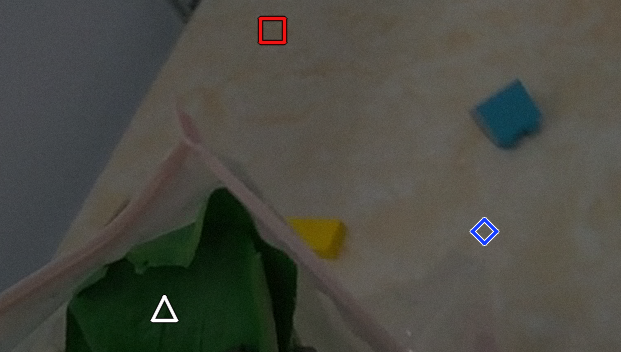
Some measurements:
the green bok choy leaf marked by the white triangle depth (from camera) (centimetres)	15.1
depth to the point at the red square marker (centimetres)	68.6
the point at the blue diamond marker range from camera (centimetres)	43.0
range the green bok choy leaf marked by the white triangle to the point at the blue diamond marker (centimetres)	31.1
